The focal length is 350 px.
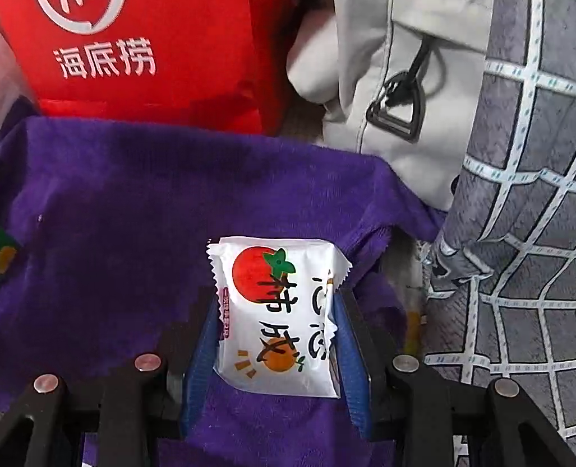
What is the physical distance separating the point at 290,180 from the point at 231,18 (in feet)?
0.349

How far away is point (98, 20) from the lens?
0.545ft

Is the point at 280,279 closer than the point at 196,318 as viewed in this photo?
No

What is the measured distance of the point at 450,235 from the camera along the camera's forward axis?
0.508ft

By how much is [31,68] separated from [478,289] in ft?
1.181

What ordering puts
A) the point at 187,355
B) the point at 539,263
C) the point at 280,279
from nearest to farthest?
the point at 187,355 < the point at 280,279 < the point at 539,263

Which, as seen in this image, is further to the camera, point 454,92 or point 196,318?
point 454,92

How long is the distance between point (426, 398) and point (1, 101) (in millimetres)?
389

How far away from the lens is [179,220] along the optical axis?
0.224 metres

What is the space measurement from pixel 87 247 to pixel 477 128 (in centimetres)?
24.2

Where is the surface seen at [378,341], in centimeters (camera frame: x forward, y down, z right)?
(8.8, 2.9, 2.4)

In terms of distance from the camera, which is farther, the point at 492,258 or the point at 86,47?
the point at 86,47

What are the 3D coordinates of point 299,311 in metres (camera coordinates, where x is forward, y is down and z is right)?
(0.117, 0.027, 0.004)

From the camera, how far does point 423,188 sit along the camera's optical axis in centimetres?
20.6

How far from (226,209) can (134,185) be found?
7.7 cm

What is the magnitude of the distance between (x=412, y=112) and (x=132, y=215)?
19.5 cm

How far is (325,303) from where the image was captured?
4.66 inches

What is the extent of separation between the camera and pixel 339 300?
11.0 centimetres

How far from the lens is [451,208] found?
153 millimetres

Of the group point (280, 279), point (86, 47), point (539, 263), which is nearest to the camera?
point (280, 279)

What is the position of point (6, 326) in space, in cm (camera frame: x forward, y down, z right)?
(17.2, 6.8, -19.0)

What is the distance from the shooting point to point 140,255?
0.210 meters

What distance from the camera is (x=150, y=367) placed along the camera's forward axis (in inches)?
2.91
